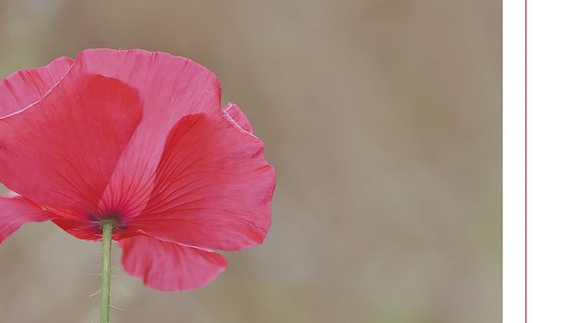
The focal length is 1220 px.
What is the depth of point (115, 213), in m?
0.297
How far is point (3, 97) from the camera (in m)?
0.299
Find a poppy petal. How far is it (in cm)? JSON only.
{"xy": [159, 108], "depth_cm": 29.1}
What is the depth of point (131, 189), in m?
0.294
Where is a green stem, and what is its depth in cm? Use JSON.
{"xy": [105, 313], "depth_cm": 26.6}
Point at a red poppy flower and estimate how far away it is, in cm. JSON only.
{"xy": [121, 164], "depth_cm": 29.5}
